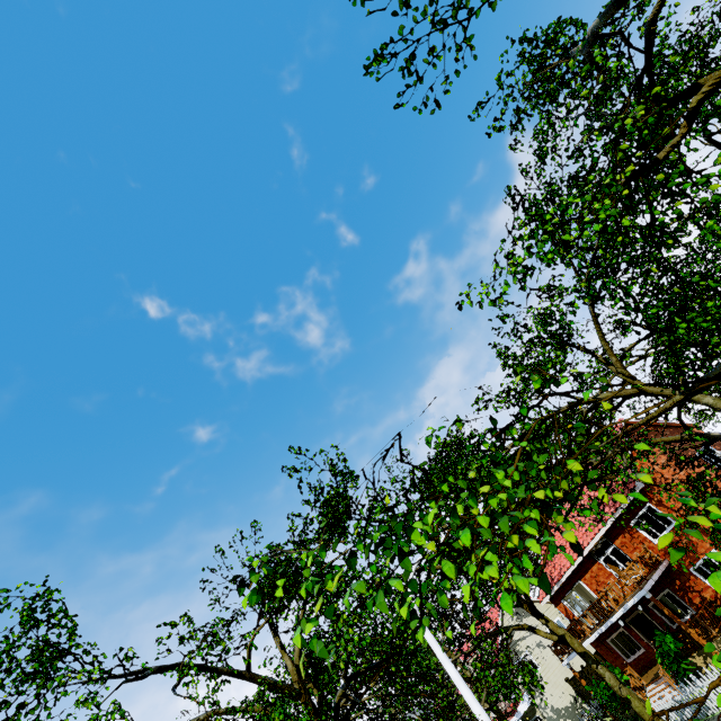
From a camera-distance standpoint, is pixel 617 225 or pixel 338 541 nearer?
pixel 338 541

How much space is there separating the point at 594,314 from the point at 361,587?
15.3 meters

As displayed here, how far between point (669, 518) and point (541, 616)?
932 cm

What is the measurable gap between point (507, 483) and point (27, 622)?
11.4 m

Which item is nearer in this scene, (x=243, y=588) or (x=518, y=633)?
(x=243, y=588)

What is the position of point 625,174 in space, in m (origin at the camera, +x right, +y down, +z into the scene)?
(4.21, -2.96, 5.71)

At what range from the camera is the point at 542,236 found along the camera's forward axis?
5.68 metres

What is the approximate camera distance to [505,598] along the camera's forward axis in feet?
7.41

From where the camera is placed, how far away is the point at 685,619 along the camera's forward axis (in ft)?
64.7

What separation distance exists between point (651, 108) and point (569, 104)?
1.97m

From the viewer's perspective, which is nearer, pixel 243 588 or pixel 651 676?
pixel 243 588

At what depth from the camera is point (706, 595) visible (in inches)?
736

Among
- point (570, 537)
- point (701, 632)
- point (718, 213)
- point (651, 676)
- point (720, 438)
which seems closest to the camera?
point (570, 537)

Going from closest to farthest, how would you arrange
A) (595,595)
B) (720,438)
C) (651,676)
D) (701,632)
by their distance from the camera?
(720,438)
(701,632)
(651,676)
(595,595)

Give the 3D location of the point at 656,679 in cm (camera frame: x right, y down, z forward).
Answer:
(1616, 1746, 1970)

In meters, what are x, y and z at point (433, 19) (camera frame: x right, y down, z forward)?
(1.26, -5.90, 6.25)

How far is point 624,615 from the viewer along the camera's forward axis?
2256 cm

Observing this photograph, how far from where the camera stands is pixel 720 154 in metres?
5.63

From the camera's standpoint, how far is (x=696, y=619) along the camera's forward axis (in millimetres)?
17594

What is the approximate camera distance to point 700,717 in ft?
50.1

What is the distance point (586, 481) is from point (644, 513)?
25.0m

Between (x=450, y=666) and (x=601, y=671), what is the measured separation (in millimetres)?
11882

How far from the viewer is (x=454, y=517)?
97.3 inches
